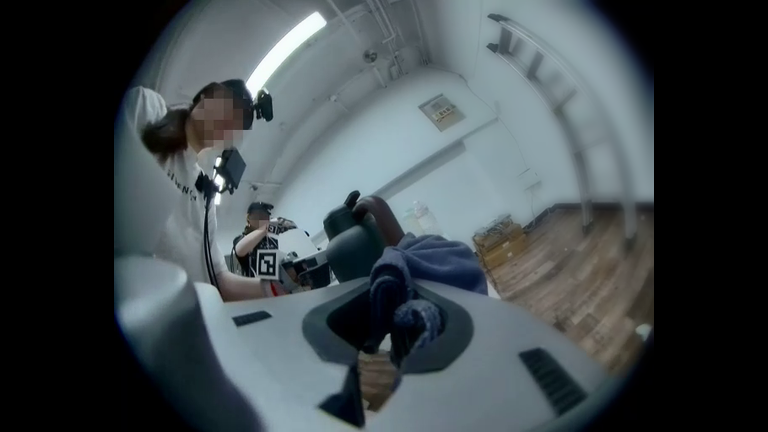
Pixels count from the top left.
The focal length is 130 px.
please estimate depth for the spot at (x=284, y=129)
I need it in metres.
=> 1.62 meters
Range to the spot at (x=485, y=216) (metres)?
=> 1.43 meters
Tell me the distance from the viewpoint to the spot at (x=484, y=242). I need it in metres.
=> 1.18 meters
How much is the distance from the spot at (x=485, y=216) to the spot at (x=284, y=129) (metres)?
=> 3.47 meters
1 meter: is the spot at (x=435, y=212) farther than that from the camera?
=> yes
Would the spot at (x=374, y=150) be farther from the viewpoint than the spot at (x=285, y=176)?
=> no
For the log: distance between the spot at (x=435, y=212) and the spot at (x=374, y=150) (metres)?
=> 1.24 meters
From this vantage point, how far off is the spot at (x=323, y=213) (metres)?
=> 2.09 meters
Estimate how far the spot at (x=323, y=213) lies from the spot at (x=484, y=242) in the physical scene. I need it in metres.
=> 2.39 meters
